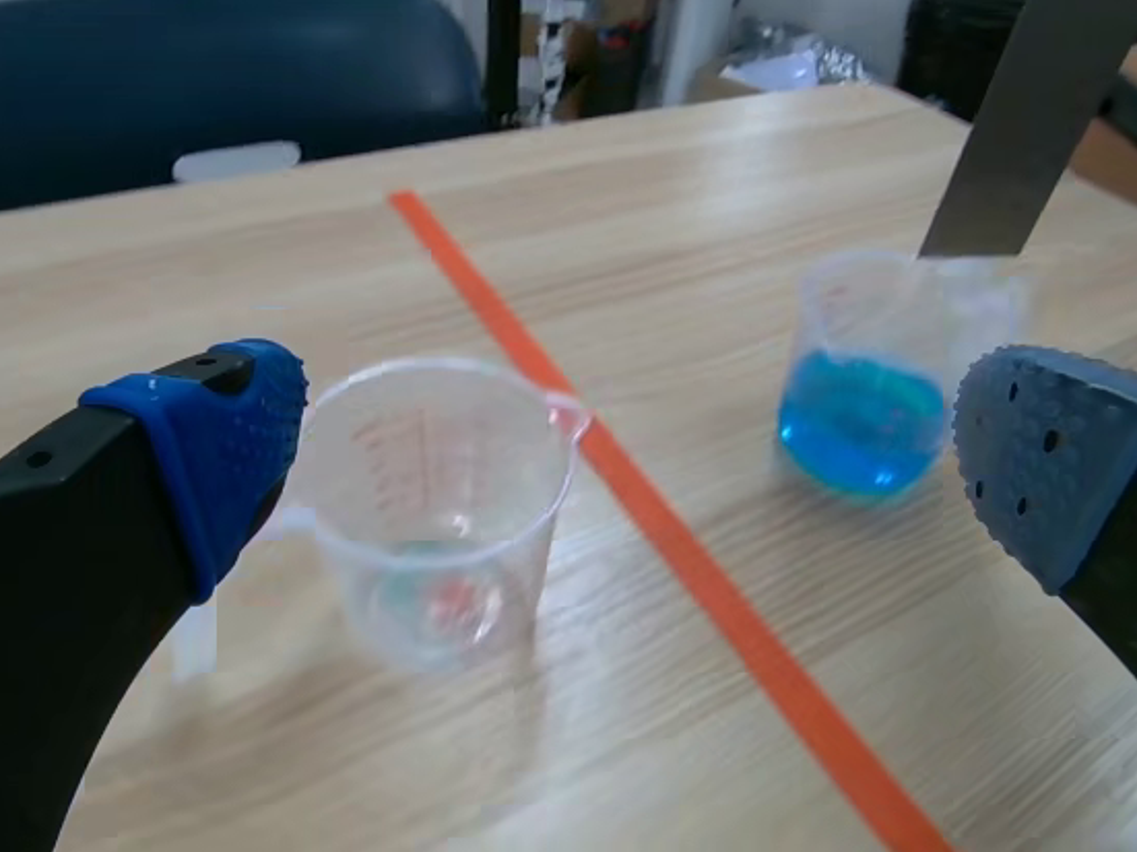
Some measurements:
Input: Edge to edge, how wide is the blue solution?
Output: About 7.3 centimetres.
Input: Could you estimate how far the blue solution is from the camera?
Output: About 35.7 centimetres.
